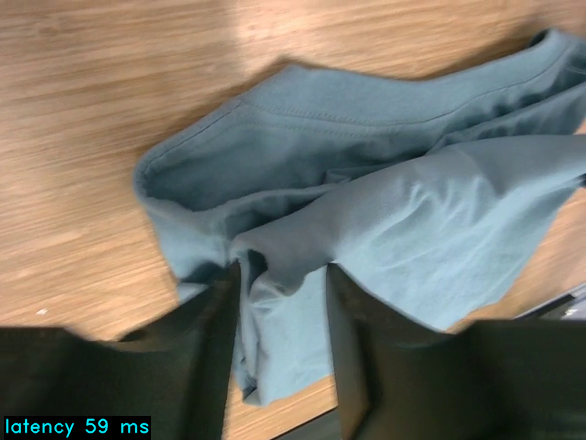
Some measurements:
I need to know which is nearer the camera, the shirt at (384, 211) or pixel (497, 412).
Pixel (497, 412).
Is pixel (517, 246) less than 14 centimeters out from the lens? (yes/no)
No.
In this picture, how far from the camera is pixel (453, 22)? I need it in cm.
17.0 centimeters.
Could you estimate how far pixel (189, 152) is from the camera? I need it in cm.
15.1 centimeters.
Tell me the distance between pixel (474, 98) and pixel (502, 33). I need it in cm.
3.4 centimeters.
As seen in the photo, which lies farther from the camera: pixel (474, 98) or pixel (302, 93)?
Pixel (474, 98).
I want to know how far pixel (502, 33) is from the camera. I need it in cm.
18.6 centimeters.
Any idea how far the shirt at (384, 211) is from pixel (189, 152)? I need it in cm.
9.2 centimeters.
